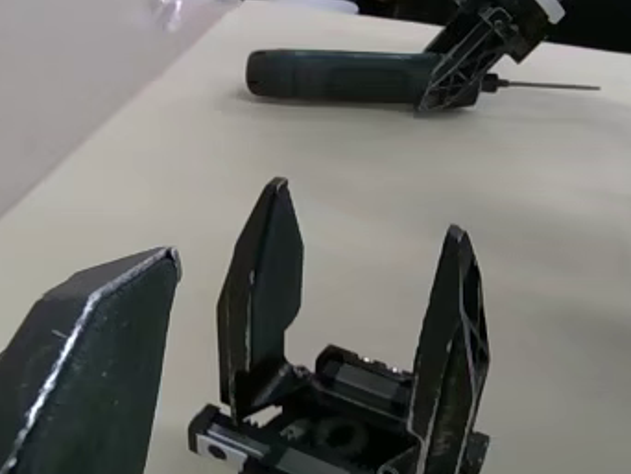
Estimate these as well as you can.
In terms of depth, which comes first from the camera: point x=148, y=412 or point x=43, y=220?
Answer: point x=148, y=412
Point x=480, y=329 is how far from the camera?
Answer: roughly 18.0 centimeters
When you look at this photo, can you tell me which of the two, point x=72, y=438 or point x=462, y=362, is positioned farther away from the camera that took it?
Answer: point x=462, y=362
